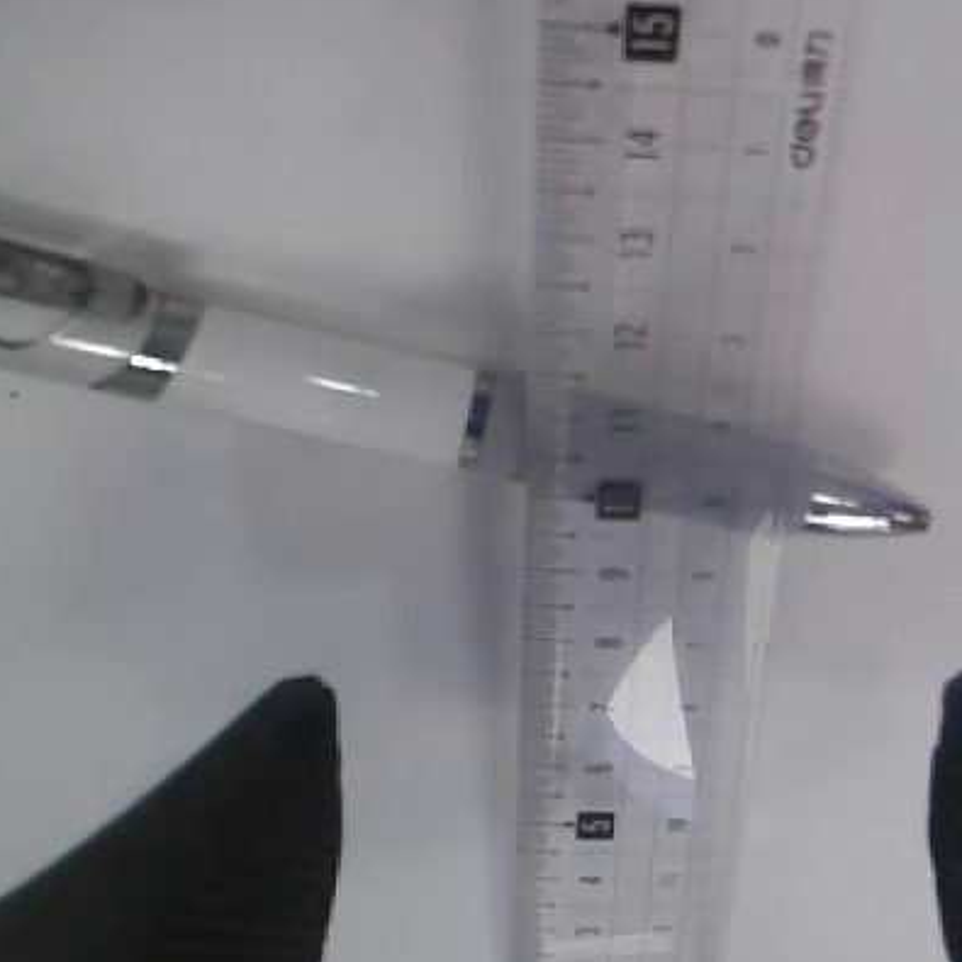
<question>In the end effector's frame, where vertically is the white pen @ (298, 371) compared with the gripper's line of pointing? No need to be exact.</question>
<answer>Around 3 cm up, I think.</answer>
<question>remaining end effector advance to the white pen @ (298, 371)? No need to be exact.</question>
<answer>Around 2 cm forward.</answer>
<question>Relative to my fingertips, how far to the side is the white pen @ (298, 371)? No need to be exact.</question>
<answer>About 4 cm left, I think.</answer>
